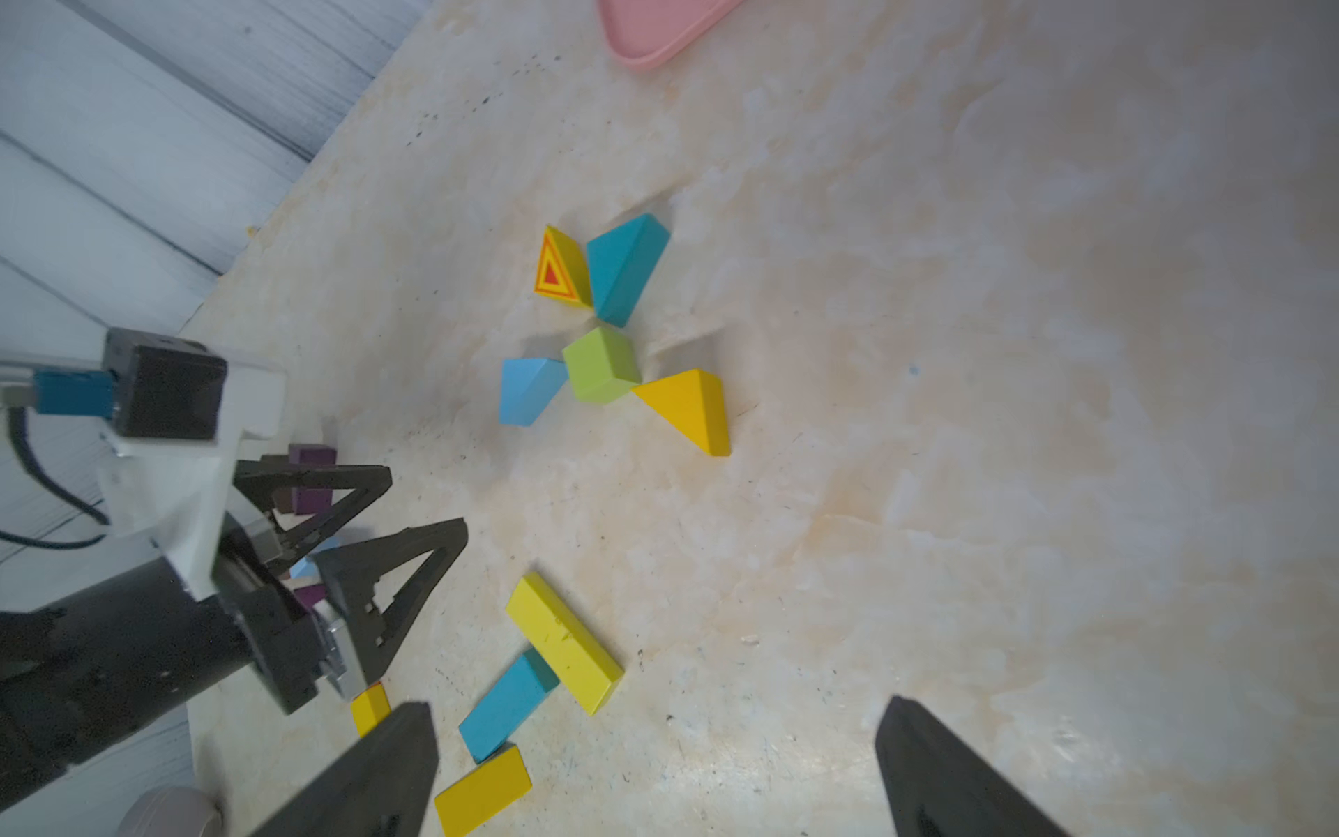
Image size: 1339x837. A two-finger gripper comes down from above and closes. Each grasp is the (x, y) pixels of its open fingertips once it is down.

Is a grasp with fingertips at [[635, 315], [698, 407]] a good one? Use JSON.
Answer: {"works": false, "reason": "finger_hits_object"}

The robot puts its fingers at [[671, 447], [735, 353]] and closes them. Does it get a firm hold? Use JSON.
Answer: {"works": true}

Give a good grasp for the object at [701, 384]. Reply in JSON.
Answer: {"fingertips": [[676, 439], [725, 356]]}

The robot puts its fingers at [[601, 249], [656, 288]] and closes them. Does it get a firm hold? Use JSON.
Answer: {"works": true}

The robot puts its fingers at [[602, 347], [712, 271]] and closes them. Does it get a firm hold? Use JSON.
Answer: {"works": false, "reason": "slips"}

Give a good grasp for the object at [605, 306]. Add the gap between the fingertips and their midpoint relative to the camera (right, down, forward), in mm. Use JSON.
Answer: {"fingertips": [[590, 312], [685, 200]], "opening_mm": 82, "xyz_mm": [-15, -101, 275]}

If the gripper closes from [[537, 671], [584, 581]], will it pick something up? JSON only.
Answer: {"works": false, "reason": "blocked"}

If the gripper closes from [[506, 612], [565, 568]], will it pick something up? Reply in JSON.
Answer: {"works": true}

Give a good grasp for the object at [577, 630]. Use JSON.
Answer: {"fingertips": [[582, 718], [614, 624]]}

